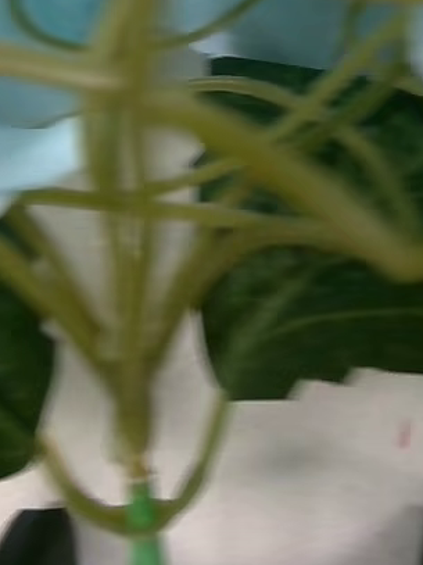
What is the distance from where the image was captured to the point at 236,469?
0.340 ft

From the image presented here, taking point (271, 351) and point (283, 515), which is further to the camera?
point (283, 515)

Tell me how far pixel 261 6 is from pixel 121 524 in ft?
0.256

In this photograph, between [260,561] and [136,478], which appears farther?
[260,561]

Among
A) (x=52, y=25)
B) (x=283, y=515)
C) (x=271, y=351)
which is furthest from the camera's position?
(x=283, y=515)

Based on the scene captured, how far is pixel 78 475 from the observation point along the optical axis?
0.107 metres

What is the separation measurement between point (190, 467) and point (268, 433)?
0.053ft

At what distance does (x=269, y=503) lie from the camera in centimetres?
10.4

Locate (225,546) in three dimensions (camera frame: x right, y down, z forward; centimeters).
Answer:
(0.3, 5.1, 10.7)

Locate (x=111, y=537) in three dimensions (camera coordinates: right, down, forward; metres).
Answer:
(-0.019, 0.049, 0.109)

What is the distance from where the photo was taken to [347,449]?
0.331ft

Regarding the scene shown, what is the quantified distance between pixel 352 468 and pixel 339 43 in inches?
2.98

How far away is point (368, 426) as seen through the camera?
100 millimetres

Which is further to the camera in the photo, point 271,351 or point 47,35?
point 47,35

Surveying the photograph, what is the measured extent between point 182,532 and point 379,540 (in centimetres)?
3.8

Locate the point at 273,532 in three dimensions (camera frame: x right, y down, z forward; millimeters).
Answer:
(12, 48, 105)

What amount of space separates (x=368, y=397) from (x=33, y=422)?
0.196ft

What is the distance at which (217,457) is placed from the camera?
0.103 meters

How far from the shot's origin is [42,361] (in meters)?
0.068

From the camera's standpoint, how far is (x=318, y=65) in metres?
0.087

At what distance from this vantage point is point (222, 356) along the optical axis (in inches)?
2.58

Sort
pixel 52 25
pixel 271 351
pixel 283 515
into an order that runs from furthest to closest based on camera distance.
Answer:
pixel 283 515
pixel 52 25
pixel 271 351

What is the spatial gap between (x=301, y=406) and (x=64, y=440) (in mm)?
45
